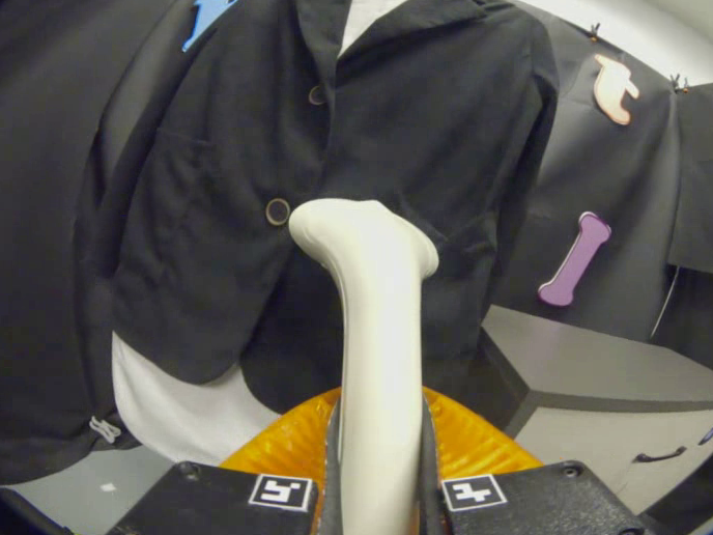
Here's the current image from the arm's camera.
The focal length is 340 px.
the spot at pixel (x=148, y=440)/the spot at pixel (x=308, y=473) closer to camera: the spot at pixel (x=308, y=473)
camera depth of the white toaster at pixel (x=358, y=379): not in view
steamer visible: yes
